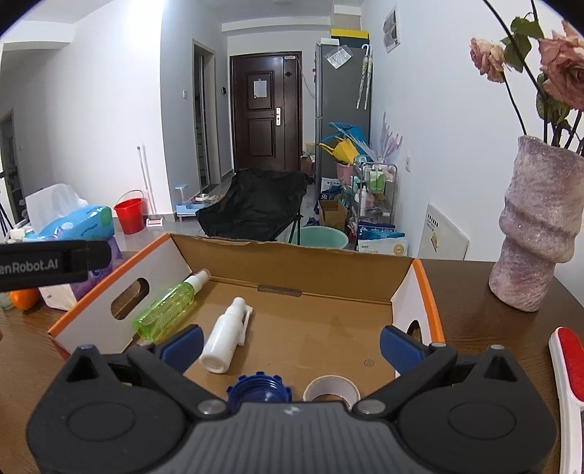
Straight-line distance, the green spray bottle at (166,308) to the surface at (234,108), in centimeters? 468.9
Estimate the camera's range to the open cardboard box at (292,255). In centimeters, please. 33.2
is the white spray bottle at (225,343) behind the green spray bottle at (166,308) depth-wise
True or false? False
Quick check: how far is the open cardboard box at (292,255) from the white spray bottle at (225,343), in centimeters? 13.6
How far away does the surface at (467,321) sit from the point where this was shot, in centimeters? 29.9
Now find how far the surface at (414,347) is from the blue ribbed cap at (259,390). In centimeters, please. 16.2
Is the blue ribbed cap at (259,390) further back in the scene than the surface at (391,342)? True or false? True
